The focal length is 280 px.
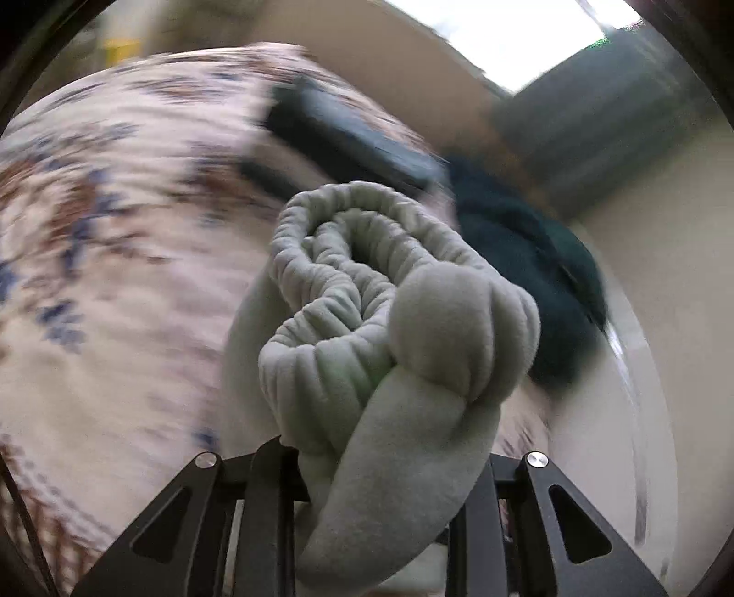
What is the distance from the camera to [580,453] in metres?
0.63

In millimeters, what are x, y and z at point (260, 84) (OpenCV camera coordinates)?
(-333, -682, 585)

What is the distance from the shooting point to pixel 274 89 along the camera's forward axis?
0.933 ft

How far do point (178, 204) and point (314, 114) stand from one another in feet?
0.76

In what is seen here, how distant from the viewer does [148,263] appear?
255 mm

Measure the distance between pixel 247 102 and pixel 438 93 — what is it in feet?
3.46

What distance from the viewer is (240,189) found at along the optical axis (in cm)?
39.3

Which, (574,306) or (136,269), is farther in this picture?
(574,306)

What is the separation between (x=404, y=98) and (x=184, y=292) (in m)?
1.45

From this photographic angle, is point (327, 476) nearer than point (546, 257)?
Yes

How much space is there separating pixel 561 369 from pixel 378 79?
1.54 m

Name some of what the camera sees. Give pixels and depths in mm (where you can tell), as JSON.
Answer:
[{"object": "grey curtain-like panel", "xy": [610, 120]}, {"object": "dark teal garment", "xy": [527, 256], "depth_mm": 682}, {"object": "bright window", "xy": [499, 36]}]

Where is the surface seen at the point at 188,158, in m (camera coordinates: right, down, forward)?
(-0.303, -0.254, 0.340)

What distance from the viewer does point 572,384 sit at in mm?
801

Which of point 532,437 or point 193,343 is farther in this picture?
point 532,437

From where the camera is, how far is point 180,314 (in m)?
0.26

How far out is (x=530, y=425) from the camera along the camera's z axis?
66.7 centimetres

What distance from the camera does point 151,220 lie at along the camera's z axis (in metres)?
0.28
